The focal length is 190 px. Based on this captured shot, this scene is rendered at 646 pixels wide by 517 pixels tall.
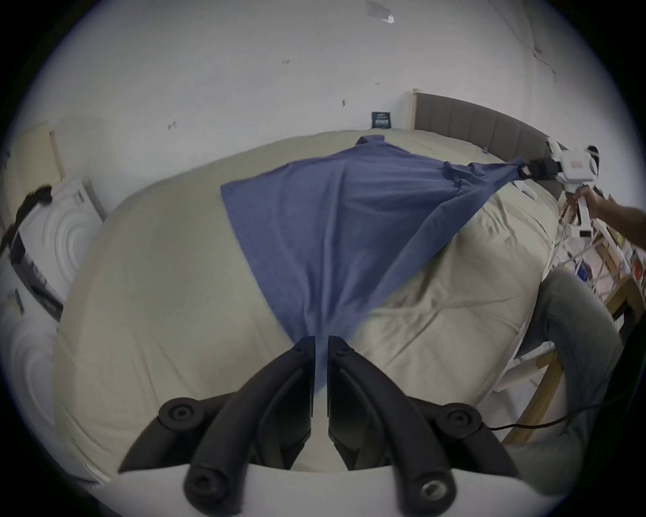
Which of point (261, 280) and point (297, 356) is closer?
point (297, 356)

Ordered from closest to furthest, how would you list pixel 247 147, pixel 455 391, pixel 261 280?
1. pixel 455 391
2. pixel 261 280
3. pixel 247 147

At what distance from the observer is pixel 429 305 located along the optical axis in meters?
0.198

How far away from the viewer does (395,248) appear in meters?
0.262

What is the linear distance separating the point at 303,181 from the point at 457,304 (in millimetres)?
395

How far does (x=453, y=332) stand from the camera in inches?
6.75

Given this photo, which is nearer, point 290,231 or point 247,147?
point 290,231

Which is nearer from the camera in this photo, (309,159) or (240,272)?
(240,272)

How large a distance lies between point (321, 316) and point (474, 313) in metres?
0.190

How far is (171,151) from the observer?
2.205 feet

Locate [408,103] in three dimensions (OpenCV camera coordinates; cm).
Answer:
(64.2, -117.9, 102.6)

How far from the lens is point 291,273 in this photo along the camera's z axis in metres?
0.241

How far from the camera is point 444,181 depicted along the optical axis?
0.400 metres

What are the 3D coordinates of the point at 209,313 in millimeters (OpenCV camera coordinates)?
(-142, 68, 203)

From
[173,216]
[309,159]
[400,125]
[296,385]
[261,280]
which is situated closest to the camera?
[296,385]

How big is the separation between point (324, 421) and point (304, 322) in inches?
4.02

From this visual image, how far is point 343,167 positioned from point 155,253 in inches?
19.15

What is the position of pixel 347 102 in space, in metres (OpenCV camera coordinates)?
(0.145, -0.967, 0.912)

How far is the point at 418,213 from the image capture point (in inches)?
12.42

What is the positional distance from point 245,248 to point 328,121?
1060 mm

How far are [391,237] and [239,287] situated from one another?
0.227 meters

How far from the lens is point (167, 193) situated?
506 millimetres

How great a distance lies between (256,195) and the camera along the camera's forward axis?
39.3 cm
